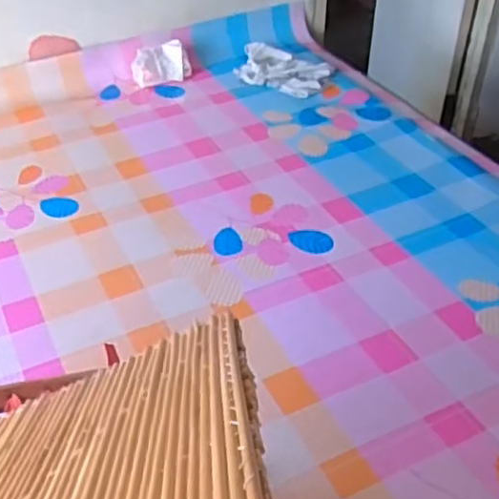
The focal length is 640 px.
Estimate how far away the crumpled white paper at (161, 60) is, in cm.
167.2
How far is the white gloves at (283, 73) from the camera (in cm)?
167.5
